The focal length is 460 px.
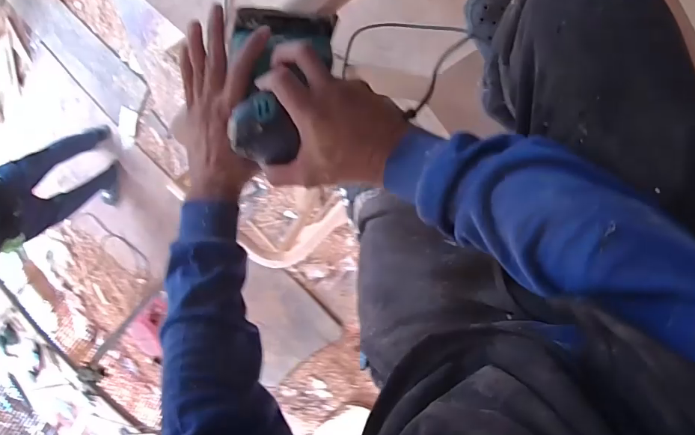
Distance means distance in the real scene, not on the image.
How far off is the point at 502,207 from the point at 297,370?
2.507m

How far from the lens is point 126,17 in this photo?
1.923 m

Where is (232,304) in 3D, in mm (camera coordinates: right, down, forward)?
(-103, 75, 394)

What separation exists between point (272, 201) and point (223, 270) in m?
1.823

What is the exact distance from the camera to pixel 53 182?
7.876 ft

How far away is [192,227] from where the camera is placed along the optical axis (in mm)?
405

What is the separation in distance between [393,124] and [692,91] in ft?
0.791

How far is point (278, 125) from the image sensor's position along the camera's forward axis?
1.202ft

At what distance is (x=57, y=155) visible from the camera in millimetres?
2146

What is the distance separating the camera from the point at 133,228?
2.314 metres

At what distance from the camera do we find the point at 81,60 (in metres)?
2.058

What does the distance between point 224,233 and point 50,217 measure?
2098 millimetres

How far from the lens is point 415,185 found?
35.8cm

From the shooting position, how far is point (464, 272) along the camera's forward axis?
0.466m

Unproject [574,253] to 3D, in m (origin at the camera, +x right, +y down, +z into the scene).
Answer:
(0.140, 0.022, 0.260)

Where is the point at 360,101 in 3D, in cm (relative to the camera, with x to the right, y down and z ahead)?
(0.8, -9.3, 36.2)

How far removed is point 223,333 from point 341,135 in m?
0.189
